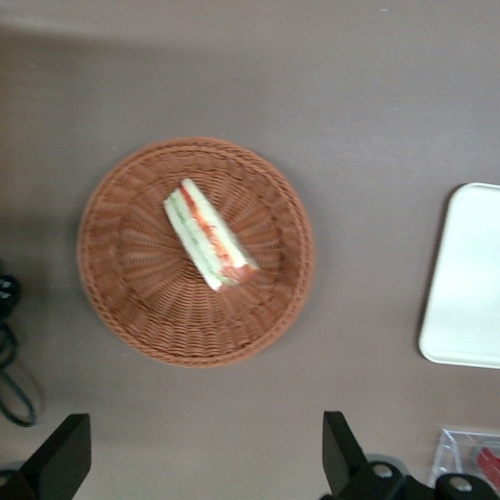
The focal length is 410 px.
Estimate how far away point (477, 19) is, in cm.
51.5
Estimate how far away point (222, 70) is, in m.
0.515
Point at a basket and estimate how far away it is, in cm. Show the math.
Location: (147, 289)
Opposite edges: (77, 252), (314, 252)
Size in pixels = 314 − 77 = 237 px
True size ≈ 29.2 cm
Depth = focal length × true size ÷ size in pixels = 410 × 29.2 ÷ 237 = 50.5 cm
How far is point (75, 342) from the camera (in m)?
0.580
